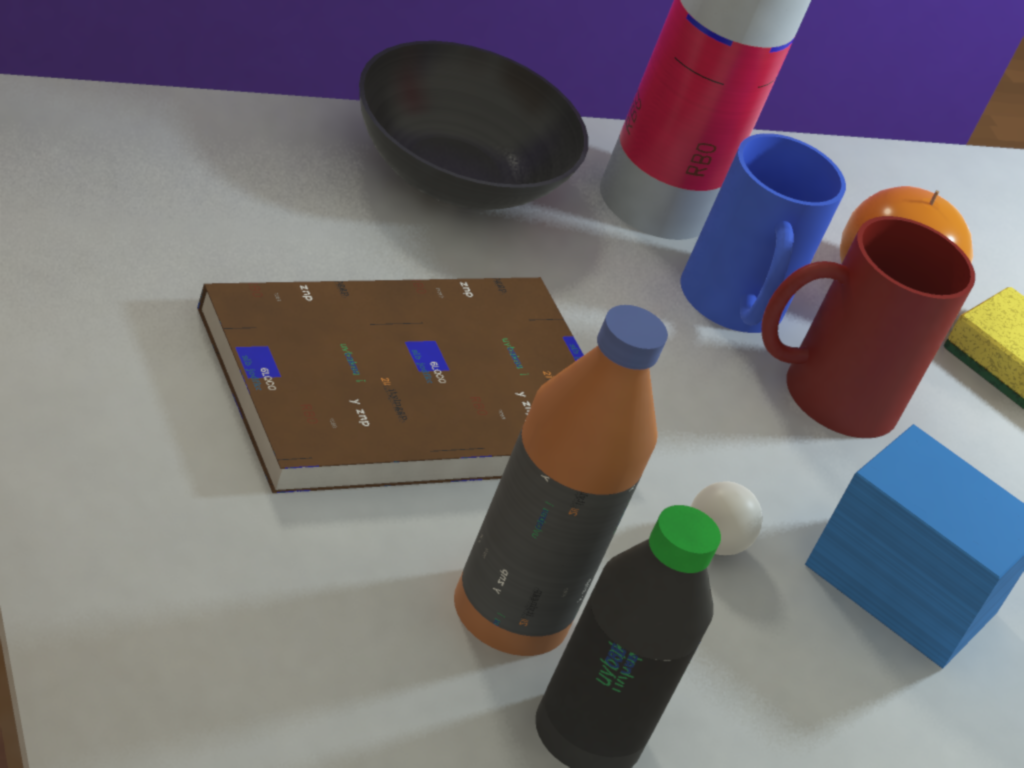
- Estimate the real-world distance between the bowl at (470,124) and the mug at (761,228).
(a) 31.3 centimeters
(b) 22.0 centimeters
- b
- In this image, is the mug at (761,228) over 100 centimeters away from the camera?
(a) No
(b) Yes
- b
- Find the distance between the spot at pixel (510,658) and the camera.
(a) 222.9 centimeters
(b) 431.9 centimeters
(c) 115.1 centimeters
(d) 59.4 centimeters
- c
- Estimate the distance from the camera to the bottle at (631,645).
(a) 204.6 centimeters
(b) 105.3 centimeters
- b
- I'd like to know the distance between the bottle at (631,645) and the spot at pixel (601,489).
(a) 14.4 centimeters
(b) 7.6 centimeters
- b
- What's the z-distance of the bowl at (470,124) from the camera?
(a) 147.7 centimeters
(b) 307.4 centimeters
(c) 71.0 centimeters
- a
